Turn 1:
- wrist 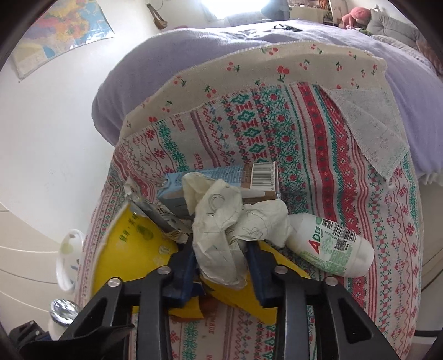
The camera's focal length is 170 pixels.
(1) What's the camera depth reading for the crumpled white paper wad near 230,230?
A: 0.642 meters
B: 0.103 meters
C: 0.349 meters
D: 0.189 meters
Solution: B: 0.103 meters
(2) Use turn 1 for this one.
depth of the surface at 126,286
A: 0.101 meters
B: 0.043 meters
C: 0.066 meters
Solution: C: 0.066 meters
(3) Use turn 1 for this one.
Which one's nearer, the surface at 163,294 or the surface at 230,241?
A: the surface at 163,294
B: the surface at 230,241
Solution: A: the surface at 163,294
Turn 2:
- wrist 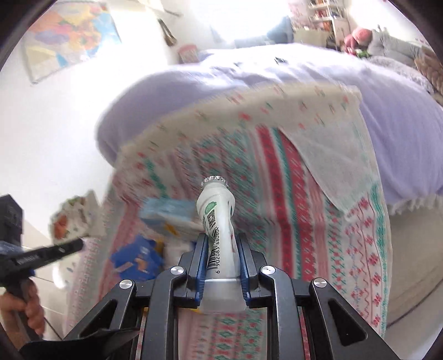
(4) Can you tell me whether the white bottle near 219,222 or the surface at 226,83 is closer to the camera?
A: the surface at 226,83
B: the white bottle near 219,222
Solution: B: the white bottle near 219,222
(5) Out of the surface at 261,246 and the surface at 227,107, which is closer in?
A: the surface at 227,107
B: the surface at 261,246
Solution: A: the surface at 227,107
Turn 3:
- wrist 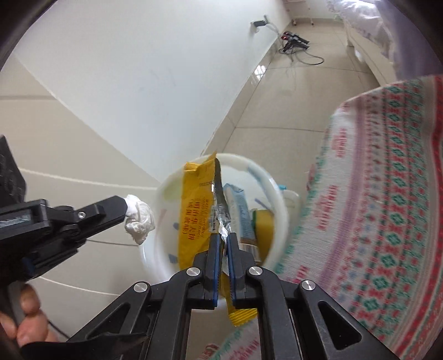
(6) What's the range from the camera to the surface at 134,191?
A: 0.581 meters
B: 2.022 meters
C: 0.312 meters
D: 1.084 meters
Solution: C: 0.312 meters
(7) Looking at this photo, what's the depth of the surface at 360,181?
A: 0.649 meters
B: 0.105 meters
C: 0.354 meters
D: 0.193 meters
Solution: B: 0.105 meters
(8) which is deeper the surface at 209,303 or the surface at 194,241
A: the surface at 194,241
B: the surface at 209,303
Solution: A: the surface at 194,241
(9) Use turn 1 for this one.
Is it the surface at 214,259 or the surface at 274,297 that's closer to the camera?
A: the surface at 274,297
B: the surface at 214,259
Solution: A: the surface at 274,297
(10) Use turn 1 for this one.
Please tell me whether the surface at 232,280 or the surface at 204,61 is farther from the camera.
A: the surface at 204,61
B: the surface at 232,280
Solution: A: the surface at 204,61
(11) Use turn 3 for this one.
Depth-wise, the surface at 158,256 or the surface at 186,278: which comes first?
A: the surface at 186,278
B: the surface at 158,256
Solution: A: the surface at 186,278
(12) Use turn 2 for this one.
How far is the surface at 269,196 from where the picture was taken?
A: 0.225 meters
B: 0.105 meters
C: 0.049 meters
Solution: A: 0.225 meters
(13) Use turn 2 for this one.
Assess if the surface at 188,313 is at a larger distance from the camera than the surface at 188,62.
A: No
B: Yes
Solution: A: No
